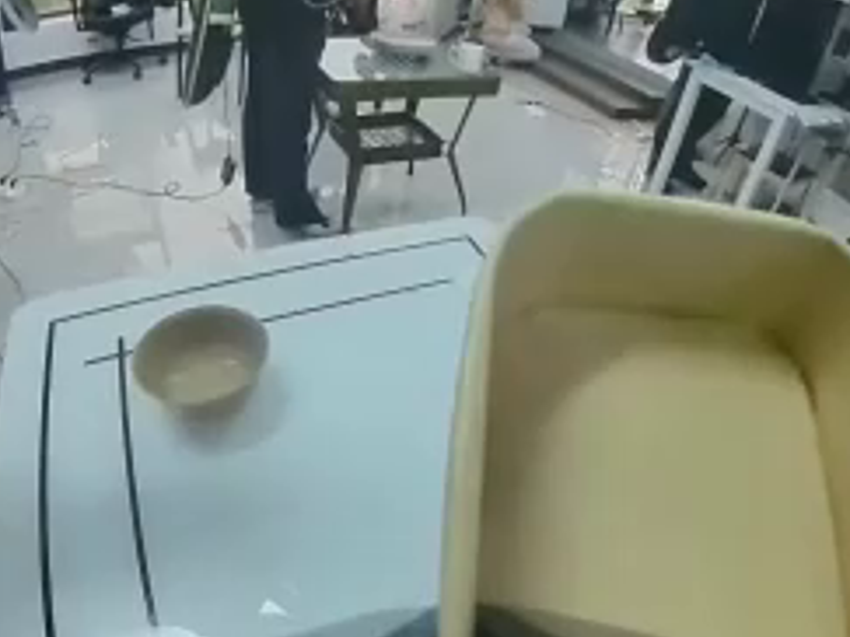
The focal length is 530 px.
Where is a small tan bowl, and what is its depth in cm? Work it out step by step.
Location: (197, 362)
Endpoints: (165, 408), (237, 308)
Size in the image = sqrt((237 - 165)**2 + (408 - 308)**2) = 123 px
Real size ~ 10.7 cm
Distance from the camera = focal length * real size / size in the image = 530 * 10.7 / 123 = 46.1 cm
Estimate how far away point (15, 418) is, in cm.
38.3
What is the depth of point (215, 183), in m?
2.210
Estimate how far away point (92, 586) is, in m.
0.306
